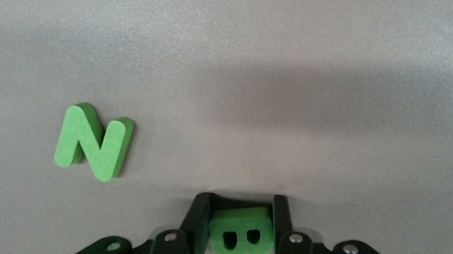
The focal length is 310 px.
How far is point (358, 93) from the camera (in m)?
0.148
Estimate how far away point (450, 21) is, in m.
0.142
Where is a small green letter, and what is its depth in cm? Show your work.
Pixel: (83, 139)
Edge pixels: (61, 130), (125, 153)
Apparent size = sqrt((125 - 61)^2 + (153 - 130)^2) = 68 px
Real size ≈ 3.1 cm
Depth = focal length * real size / apparent size = 310 * 3.1 / 68 = 14.1 cm
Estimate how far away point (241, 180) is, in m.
0.156
